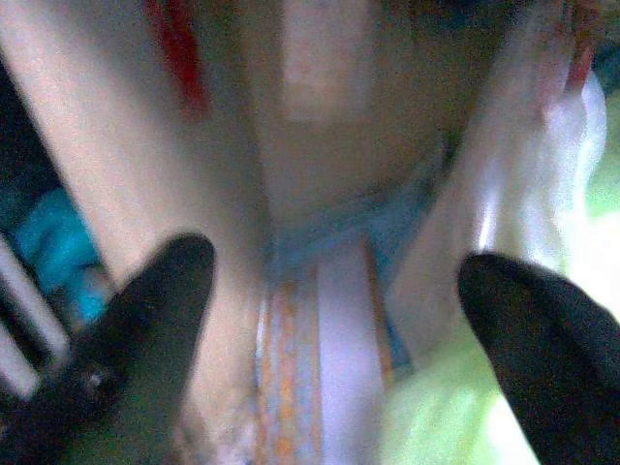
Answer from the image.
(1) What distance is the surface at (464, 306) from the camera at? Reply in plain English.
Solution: About 10.3 cm from the camera.
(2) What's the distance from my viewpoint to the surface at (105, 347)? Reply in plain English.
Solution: About 6.0 cm from the camera.
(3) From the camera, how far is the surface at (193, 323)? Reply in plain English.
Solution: The surface at (193, 323) sits about 9.0 cm away.
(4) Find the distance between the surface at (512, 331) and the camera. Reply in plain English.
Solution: The camera is 8.0 cm from the surface at (512, 331).
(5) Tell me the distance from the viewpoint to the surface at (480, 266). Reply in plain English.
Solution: That's 9.7 cm.
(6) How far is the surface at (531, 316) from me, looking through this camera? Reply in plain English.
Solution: Approximately 7.3 cm.
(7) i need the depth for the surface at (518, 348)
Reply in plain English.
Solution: 7.8 cm from the camera.
